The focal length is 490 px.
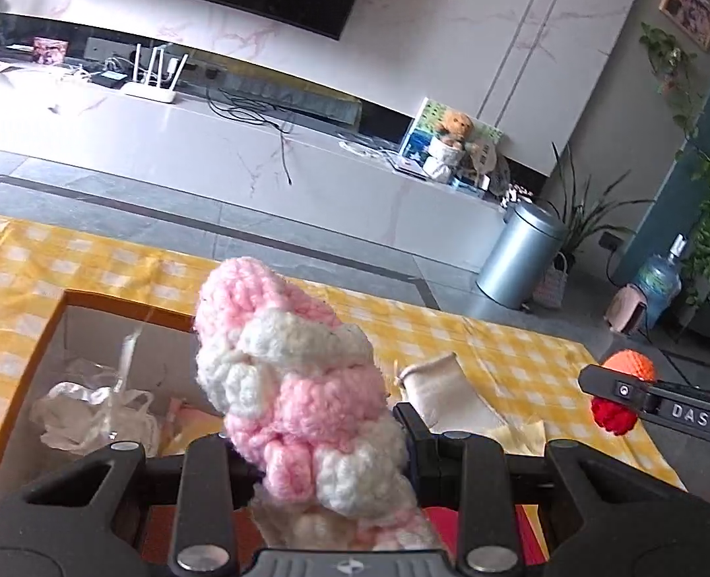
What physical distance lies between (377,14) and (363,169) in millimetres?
643

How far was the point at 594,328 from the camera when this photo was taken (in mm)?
2212

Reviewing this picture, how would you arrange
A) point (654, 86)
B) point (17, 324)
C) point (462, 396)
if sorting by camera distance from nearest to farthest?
1. point (17, 324)
2. point (462, 396)
3. point (654, 86)

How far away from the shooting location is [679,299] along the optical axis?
8.735 ft

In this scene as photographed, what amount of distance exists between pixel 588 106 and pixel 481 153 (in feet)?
2.199

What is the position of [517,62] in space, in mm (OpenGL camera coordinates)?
(713, 990, -1922)

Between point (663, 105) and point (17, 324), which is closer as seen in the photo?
point (17, 324)

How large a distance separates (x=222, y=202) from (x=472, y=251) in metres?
1.077

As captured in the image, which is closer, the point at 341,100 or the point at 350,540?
the point at 350,540

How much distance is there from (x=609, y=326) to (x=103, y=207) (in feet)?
7.776

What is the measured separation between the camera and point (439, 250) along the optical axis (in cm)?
208.3

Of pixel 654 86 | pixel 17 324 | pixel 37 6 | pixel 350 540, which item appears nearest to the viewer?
pixel 350 540

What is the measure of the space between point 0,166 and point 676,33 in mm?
3110

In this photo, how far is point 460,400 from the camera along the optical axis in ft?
1.891

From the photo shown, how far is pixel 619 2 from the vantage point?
70.46 inches

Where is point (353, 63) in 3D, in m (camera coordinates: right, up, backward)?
(-0.005, 0.902, -1.839)

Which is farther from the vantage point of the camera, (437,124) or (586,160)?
(586,160)

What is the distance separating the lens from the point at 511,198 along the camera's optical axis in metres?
2.092

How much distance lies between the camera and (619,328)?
228.7 cm

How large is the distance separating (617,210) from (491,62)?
117.5 centimetres

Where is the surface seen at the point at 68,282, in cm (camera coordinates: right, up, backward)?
(-32.4, 0.8, -49.3)

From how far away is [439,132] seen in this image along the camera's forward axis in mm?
1980

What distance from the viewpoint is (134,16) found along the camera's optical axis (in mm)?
1566
